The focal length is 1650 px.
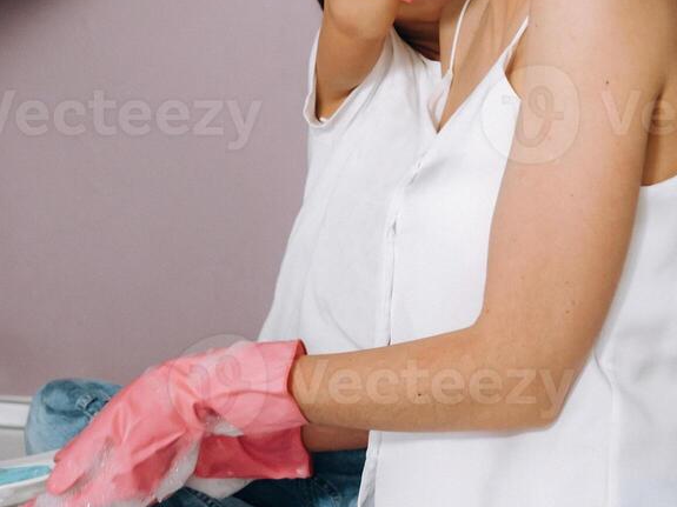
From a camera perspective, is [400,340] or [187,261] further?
[187,261]

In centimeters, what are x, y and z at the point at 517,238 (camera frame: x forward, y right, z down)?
(98, 11, -1)

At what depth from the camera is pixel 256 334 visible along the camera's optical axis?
5.77 feet

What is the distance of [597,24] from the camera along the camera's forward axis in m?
0.97

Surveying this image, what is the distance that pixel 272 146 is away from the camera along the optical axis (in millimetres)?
1715

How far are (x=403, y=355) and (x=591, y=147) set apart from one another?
0.59 ft

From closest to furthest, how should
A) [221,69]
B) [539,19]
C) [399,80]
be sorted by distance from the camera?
[539,19], [399,80], [221,69]

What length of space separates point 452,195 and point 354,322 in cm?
30

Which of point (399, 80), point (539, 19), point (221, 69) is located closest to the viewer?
point (539, 19)

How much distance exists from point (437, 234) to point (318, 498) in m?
0.43

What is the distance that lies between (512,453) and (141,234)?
80 centimetres

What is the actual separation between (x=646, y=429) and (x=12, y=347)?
3.18 ft

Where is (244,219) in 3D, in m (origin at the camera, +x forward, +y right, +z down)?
(1.74, -0.10, -0.04)

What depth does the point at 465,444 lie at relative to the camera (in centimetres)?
107

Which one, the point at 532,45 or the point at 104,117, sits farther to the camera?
the point at 104,117

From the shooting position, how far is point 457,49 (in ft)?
4.06

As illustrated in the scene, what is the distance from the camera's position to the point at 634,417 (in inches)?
40.6

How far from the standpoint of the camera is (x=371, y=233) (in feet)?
4.42

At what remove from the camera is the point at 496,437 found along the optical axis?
3.48 feet

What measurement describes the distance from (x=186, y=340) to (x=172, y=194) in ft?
0.51

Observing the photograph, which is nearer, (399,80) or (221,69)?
(399,80)

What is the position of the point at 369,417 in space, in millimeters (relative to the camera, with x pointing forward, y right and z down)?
(1043, 19, 102)

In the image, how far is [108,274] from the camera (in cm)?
179
